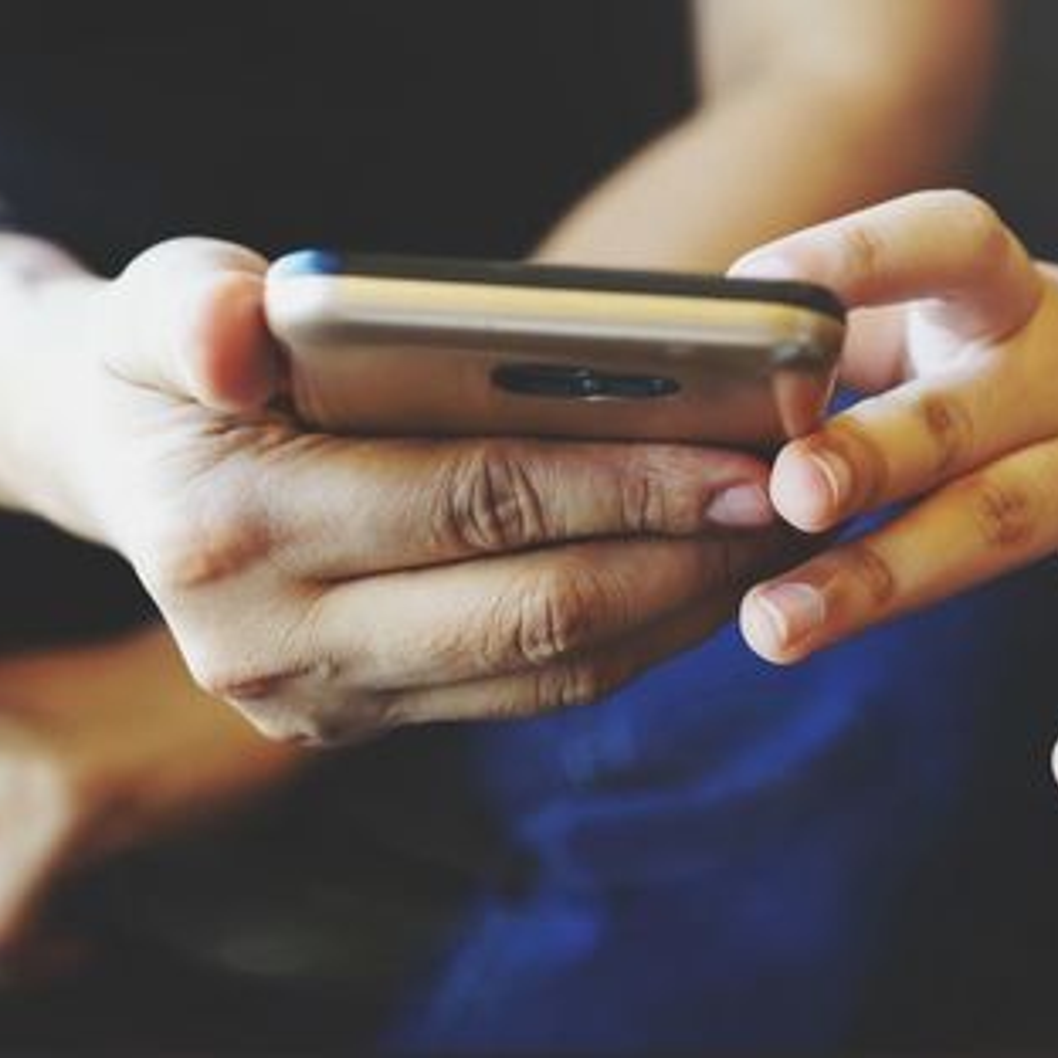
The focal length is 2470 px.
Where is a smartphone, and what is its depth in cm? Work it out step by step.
Position in the image: (547, 354)
Edge pixels: (276, 334), (832, 367)
Span in pixels = sqrt((832 - 276)**2 + (367 - 334)**2) = 557 px
Real span ~ 6.9 cm
Distance = focal length * real span / span in pixels = 2470 * 6.9 / 557 = 30.6 cm
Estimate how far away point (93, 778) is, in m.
0.498
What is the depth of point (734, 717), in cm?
47.0
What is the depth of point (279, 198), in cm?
50.3
